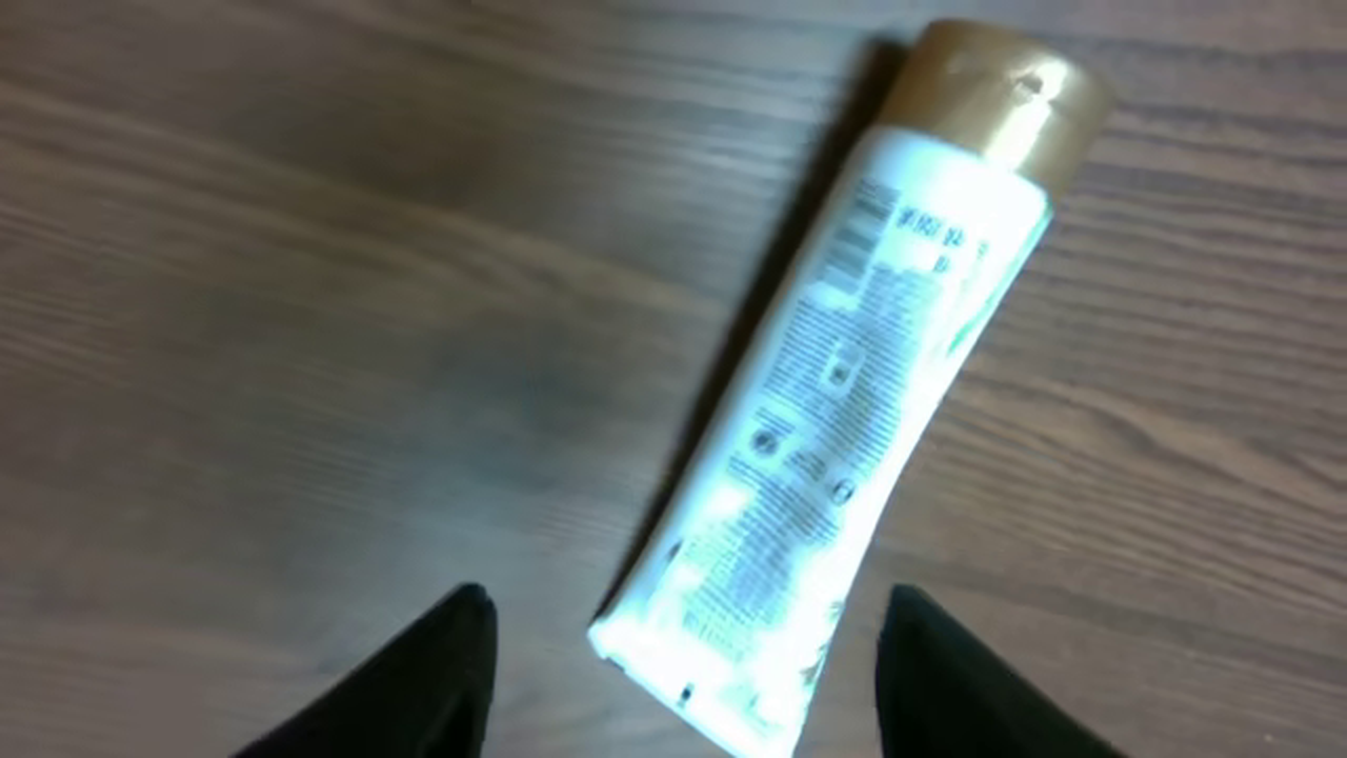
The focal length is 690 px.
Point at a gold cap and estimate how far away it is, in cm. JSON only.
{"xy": [990, 93], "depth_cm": 14.4}
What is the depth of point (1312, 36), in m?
0.187
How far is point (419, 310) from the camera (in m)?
0.200
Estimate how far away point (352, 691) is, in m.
0.065
